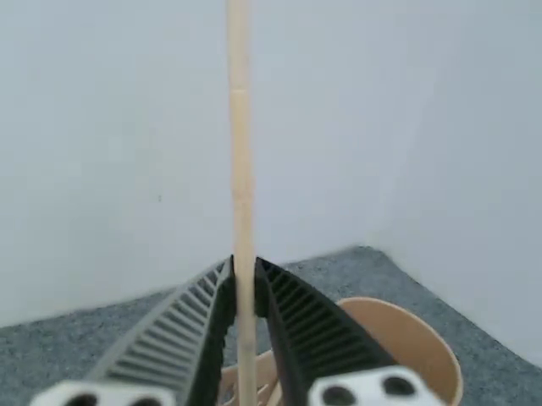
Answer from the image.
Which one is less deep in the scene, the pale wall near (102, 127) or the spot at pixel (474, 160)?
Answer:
pale wall near (102, 127)
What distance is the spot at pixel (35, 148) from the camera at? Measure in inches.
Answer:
12.7
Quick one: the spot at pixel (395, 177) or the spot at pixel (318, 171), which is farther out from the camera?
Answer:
spot at pixel (395, 177)
